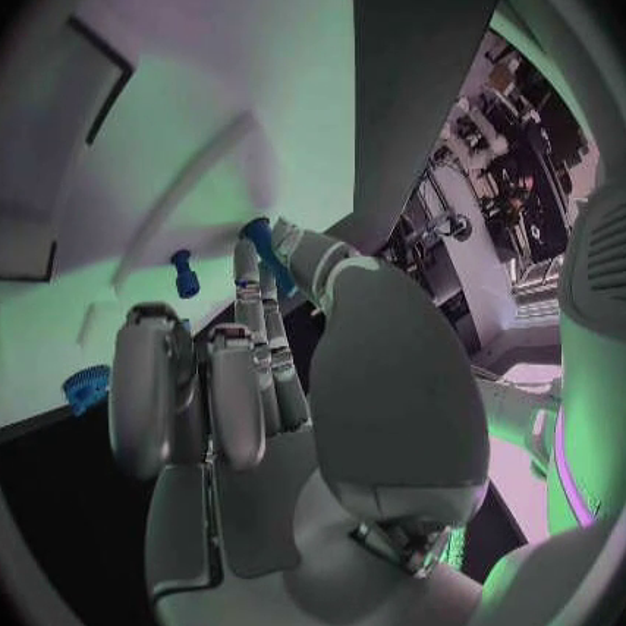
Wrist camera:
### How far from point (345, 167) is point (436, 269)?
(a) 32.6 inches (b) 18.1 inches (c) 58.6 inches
c

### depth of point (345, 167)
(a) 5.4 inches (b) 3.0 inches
a

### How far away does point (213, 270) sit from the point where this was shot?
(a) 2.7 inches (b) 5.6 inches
b

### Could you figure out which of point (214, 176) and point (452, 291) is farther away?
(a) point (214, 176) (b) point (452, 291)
b

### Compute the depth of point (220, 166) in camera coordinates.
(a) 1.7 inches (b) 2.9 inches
b

